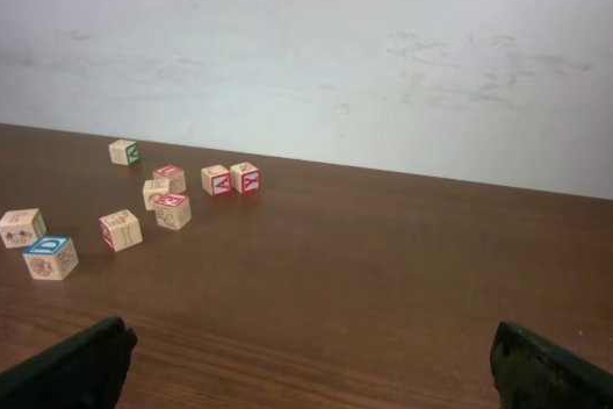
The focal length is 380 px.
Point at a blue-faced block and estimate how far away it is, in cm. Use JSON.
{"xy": [50, 257], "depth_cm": 34.4}
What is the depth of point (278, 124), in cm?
62.8
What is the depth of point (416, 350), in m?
0.30
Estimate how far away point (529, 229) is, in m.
0.48
